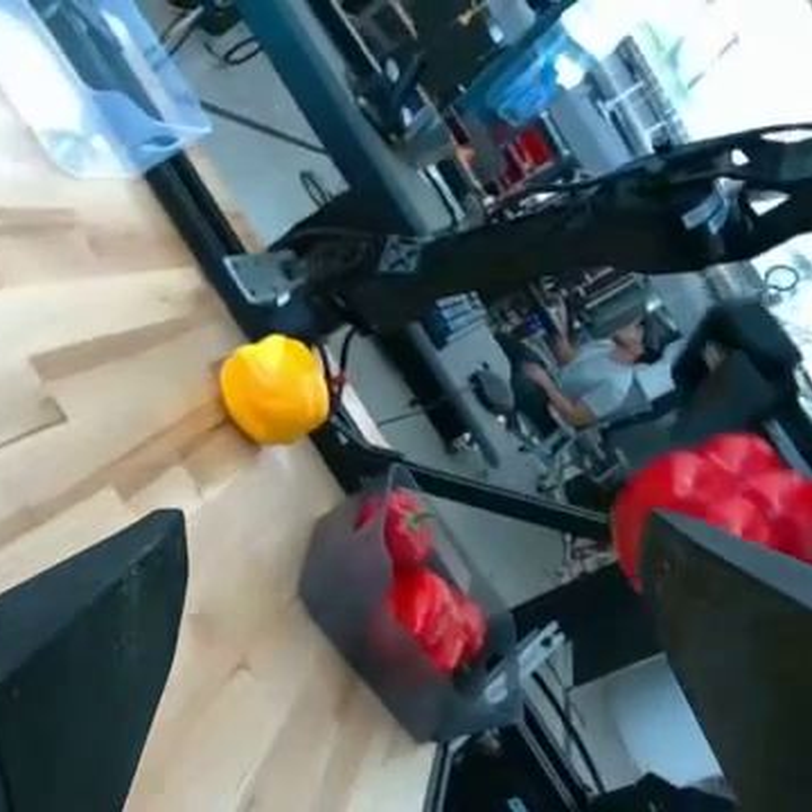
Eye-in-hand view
- Tool tip moves 8.3 inches along its heading. Still short of the pepper bin at (413, 632) afterwards?
= Yes.
